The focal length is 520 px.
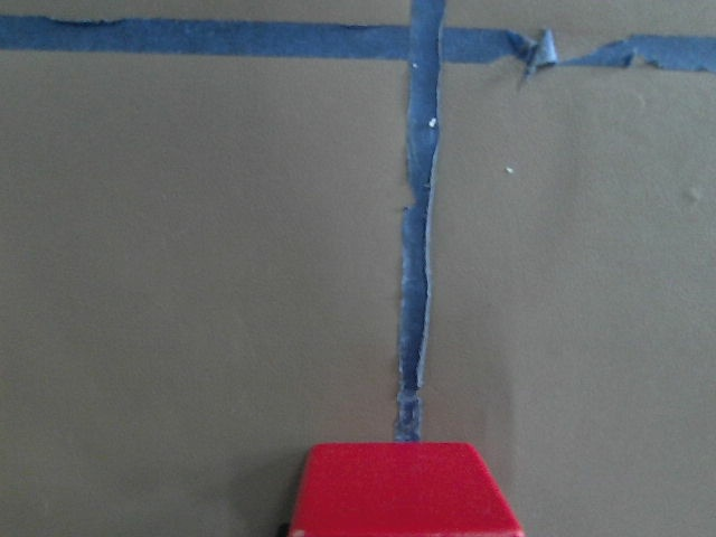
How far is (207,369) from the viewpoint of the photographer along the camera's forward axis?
0.520ft

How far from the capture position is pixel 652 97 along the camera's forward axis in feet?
0.505

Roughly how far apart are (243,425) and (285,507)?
1.13 inches

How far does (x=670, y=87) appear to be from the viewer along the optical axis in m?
0.154

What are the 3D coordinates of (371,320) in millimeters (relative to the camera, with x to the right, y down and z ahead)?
(4, 15, 158)

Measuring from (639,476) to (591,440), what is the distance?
0.75 inches

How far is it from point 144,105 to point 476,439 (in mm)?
141

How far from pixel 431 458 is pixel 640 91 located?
0.123m

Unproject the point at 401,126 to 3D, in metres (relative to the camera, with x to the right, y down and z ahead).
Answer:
(0.013, -0.043, 0.154)

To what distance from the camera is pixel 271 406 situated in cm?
15.9

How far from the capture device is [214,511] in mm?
161

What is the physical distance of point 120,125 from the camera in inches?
6.08

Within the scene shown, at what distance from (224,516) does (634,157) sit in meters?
0.166

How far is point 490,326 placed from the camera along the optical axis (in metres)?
0.158

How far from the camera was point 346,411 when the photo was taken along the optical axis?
0.159m

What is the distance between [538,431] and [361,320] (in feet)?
0.210

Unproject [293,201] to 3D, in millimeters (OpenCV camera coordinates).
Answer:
(-19, -21, 156)

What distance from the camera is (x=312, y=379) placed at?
159mm
